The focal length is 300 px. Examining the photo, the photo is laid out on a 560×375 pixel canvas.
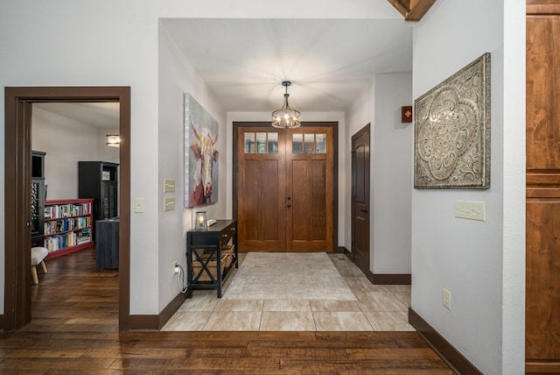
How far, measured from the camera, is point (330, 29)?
108 inches

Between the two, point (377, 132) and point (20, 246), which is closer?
point (20, 246)

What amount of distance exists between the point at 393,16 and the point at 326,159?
10.6 ft

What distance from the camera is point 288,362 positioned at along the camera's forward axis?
6.75 ft

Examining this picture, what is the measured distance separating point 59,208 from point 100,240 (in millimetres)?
1793

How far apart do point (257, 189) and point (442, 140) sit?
3.92 meters

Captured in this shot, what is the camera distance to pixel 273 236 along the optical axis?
5.67 m

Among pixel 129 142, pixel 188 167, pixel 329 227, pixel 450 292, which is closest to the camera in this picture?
pixel 450 292

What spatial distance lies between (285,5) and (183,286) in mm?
2900

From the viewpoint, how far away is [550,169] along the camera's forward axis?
1627mm

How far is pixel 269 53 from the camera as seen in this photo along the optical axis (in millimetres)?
3205

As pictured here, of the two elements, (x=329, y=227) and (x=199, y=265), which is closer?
(x=199, y=265)

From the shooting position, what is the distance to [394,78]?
3.80 m

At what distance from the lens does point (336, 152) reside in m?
5.66

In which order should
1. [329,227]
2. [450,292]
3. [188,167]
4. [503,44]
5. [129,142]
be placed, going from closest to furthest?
[503,44]
[450,292]
[129,142]
[188,167]
[329,227]

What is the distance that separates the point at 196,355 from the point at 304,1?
298cm

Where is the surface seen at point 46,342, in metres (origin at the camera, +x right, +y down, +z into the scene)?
(-1.84, 1.22, 2.34)

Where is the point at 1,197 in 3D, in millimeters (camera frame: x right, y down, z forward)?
(-2373, 86, 2525)

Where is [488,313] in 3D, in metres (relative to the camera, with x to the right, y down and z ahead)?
(1.17, 0.71, 1.67)

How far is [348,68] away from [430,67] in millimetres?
1448

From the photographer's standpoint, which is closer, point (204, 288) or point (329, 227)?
point (204, 288)

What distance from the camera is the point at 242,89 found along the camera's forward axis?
4383mm

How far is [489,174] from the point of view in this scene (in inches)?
64.5
